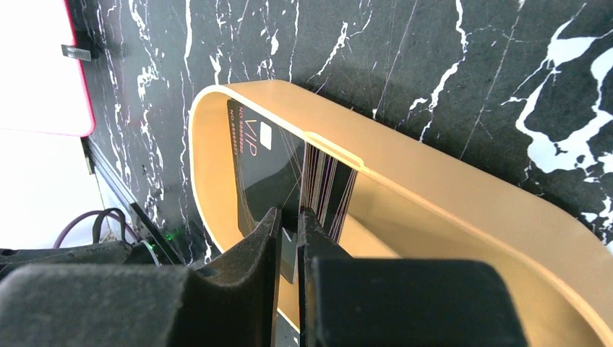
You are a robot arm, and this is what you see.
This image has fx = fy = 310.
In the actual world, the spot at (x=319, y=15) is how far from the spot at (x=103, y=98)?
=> 40.6 centimetres
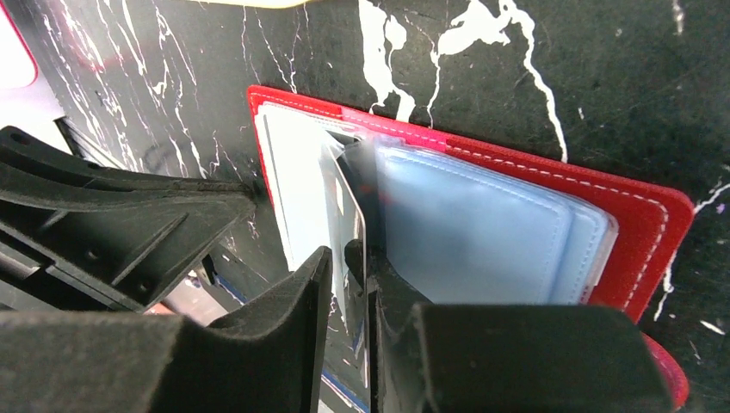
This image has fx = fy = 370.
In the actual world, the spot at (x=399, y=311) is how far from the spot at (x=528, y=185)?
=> 4.6 centimetres
